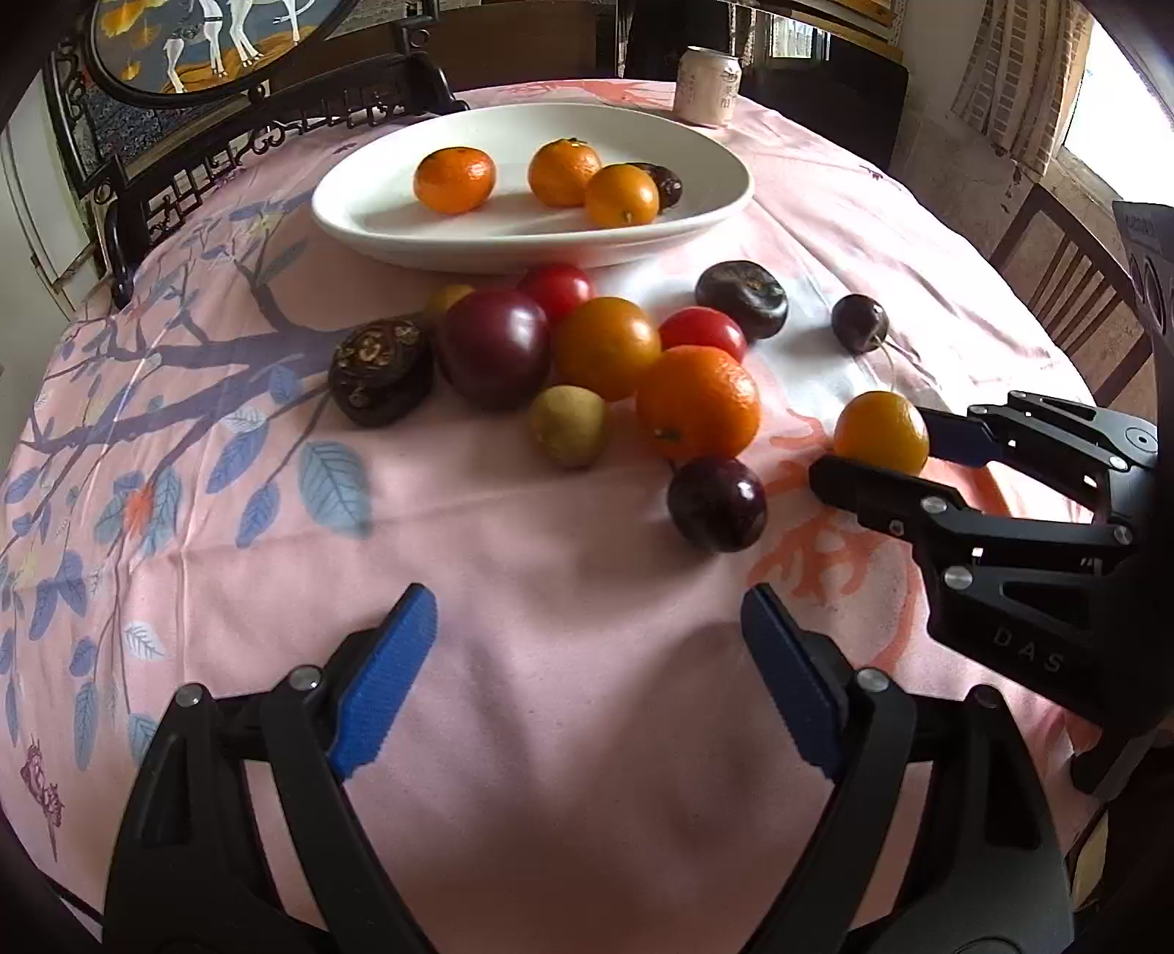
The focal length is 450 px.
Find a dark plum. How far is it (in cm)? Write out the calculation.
Position in the image: (715, 494)
Edge pixels: (716, 457), (716, 551)
Span in the image = 551 - 457 = 94 px
Actual span ≈ 2.6 cm
Distance from the camera = focal length × actual span / span in the image = 450 × 2.6 / 94 = 12.4 cm
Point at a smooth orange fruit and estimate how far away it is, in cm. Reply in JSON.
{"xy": [454, 180], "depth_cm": 19.0}
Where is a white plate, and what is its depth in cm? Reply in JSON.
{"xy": [365, 203], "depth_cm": 21.8}
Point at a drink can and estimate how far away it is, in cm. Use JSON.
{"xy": [703, 94], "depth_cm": 33.1}
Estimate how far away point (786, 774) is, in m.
0.10
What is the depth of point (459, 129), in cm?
26.8
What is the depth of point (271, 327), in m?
0.18
